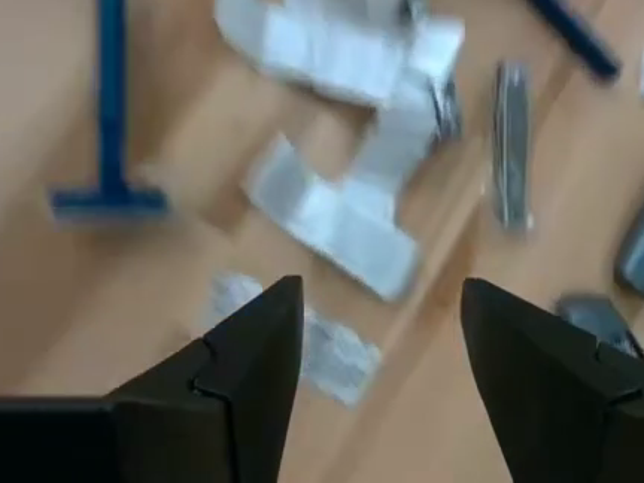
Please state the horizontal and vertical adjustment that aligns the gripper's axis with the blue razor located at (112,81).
96 mm to the left, 42 mm up

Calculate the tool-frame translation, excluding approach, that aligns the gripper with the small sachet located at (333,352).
12 mm to the left, 70 mm down

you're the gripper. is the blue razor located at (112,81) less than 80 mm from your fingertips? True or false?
False

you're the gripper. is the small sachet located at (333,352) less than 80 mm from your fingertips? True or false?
False

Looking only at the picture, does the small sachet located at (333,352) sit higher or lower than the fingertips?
Lower

